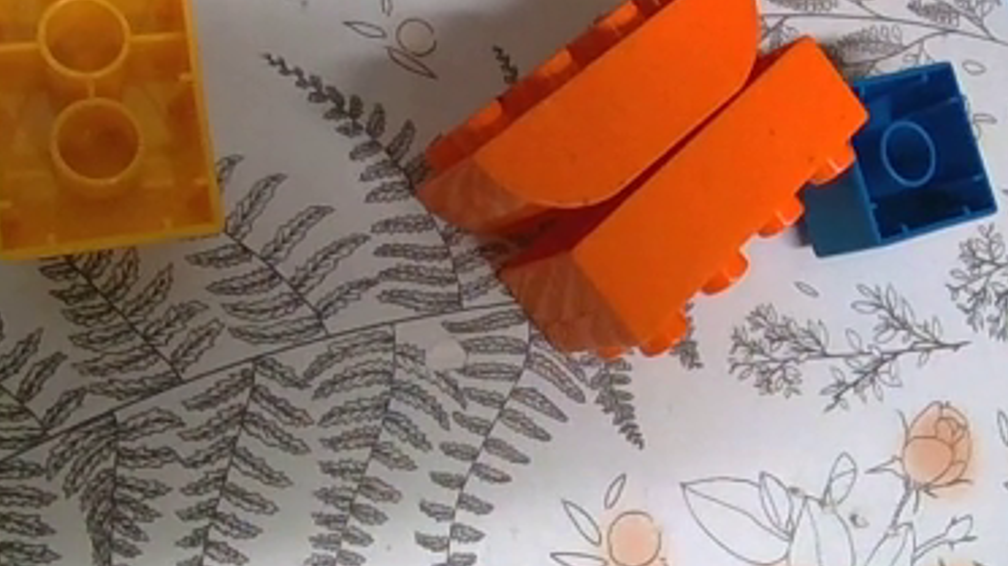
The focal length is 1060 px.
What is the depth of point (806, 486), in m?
0.205
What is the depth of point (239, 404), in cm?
17.2
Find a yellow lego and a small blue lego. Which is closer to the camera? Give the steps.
Yellow lego: at (85, 41), depth ≈ 15.8 cm
Small blue lego: at (903, 161), depth ≈ 20.8 cm
Compare the depths: 15.8 < 20.8
Answer: yellow lego
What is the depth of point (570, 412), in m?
0.192
